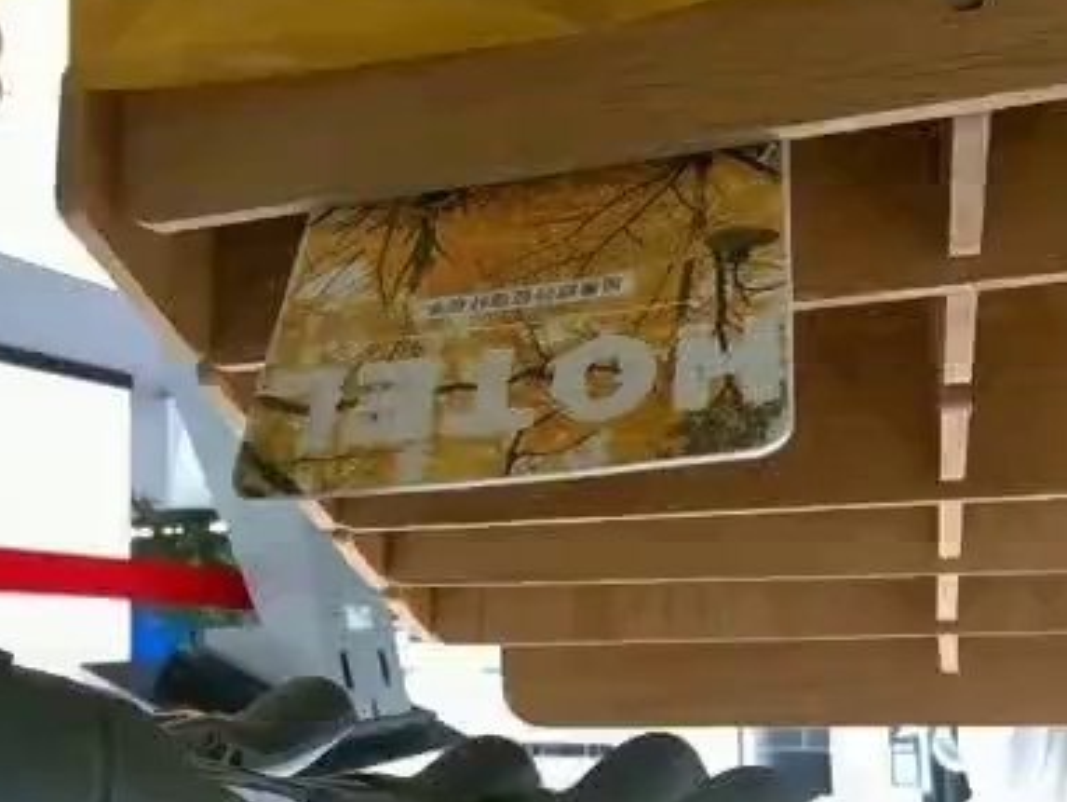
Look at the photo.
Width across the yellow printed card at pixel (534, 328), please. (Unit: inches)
2.1 in
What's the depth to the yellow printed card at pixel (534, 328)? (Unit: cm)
11.8 cm
